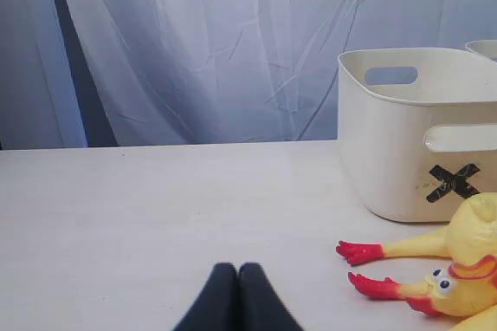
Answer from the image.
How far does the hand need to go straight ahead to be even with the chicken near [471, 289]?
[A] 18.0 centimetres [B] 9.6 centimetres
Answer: [A] 18.0 centimetres
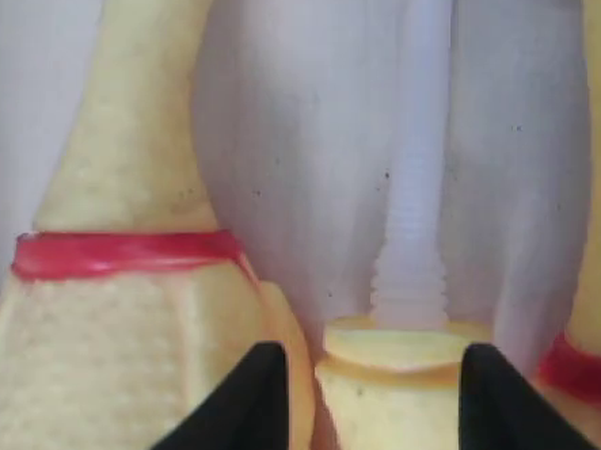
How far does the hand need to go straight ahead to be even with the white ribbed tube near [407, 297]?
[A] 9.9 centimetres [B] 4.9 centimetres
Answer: [B] 4.9 centimetres
